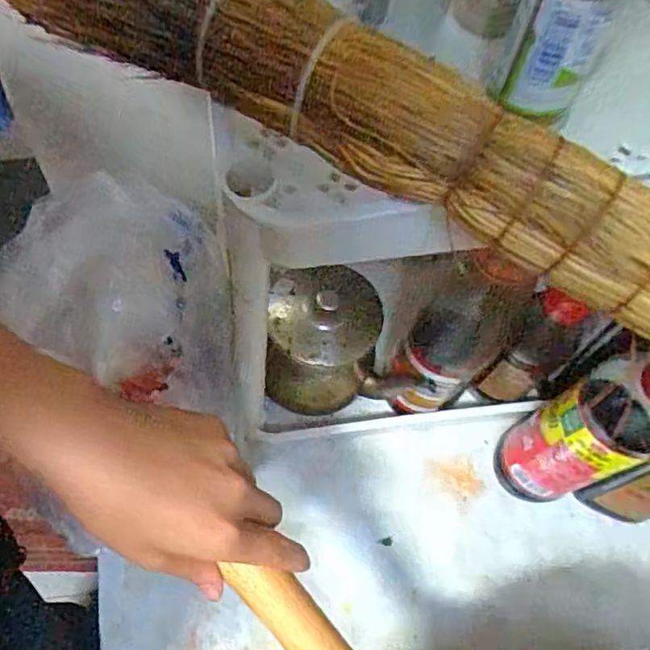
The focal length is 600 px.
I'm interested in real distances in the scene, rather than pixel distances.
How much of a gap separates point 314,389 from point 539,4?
0.872 ft

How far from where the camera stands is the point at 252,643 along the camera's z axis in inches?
16.42

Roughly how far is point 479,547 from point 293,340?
0.23m

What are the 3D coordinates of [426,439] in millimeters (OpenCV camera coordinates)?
(83, 99, 506)

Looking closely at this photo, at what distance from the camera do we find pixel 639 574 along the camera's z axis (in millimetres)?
476

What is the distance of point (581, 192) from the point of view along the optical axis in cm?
19.5

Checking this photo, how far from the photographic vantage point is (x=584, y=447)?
389mm

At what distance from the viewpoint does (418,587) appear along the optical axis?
1.513 ft

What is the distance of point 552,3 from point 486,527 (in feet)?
1.22

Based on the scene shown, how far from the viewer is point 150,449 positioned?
0.25m

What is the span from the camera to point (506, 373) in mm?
481

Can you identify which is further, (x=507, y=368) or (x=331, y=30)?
(x=507, y=368)

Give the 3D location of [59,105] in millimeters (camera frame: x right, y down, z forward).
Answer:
(-195, -157, 439)

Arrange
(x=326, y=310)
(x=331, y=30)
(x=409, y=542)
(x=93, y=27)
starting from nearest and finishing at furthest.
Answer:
(x=331, y=30), (x=93, y=27), (x=326, y=310), (x=409, y=542)

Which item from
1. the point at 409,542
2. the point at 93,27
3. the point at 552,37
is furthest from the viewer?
the point at 409,542

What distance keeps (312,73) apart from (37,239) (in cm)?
32.0

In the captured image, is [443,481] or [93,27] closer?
[93,27]

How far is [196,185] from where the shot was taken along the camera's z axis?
46.2 centimetres

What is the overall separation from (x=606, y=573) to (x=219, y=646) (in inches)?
12.08

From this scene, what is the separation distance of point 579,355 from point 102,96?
0.38 metres

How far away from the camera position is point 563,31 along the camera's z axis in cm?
25.7

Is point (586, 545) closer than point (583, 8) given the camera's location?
No

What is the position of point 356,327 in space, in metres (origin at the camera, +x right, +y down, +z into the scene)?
(0.020, 0.004, 0.413)
